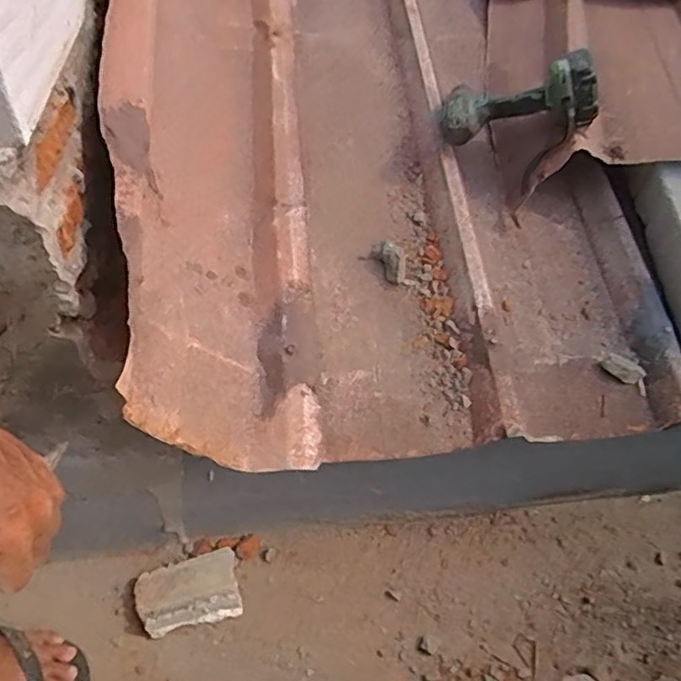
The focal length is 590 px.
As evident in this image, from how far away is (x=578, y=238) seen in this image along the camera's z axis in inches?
35.43

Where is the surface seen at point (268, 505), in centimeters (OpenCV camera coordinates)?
(-10.1, 23.1, 83.0)

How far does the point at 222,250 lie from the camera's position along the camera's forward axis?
806mm

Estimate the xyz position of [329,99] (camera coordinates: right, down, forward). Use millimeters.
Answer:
(-19, -411, 1011)

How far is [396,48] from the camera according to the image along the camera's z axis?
1.099 m

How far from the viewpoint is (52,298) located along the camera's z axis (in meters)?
0.563

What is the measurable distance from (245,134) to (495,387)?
55.5cm

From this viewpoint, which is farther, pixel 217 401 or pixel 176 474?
pixel 176 474

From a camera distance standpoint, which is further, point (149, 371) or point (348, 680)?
point (348, 680)

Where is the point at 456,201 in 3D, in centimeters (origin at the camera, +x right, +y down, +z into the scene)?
(17.0, -20.5, 87.0)

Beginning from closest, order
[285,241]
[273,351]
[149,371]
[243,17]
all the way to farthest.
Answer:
[149,371]
[273,351]
[285,241]
[243,17]

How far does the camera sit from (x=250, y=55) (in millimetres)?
1036

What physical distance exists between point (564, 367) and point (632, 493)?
1.013 ft

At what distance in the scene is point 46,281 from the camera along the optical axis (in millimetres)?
549

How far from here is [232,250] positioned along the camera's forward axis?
0.814 metres

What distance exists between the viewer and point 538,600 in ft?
2.761

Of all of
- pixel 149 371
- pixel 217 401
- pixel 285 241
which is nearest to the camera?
pixel 149 371

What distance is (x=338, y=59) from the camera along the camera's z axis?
1061 mm

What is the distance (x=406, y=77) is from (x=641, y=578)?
89.8 cm

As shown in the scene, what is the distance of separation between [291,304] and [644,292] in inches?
19.34

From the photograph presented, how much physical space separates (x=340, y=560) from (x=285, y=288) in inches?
15.63

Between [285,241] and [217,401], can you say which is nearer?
[217,401]

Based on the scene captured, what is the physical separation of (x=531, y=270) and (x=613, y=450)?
285 mm
